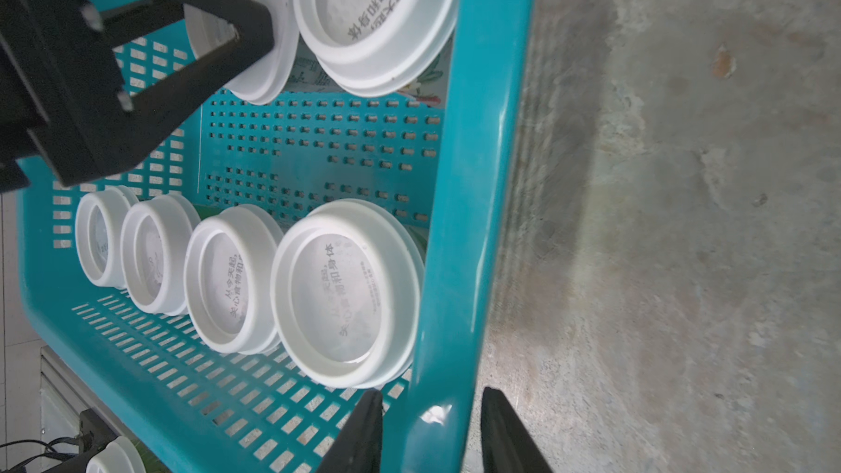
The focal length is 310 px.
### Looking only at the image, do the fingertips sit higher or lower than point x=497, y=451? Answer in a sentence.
The fingertips are higher in the image.

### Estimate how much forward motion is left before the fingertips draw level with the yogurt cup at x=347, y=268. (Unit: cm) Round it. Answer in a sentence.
Looking down the gripper's axis, the fingertips are behind the yogurt cup at x=347, y=268 by 5 cm.

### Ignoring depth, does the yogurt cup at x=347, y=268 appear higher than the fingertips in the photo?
Yes.

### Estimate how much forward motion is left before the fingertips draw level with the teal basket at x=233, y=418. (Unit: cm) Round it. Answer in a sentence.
Looking down the gripper's axis, the fingertips are behind the teal basket at x=233, y=418 by 3 cm.

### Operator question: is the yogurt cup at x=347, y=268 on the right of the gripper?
No

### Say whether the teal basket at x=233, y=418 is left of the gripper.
Yes

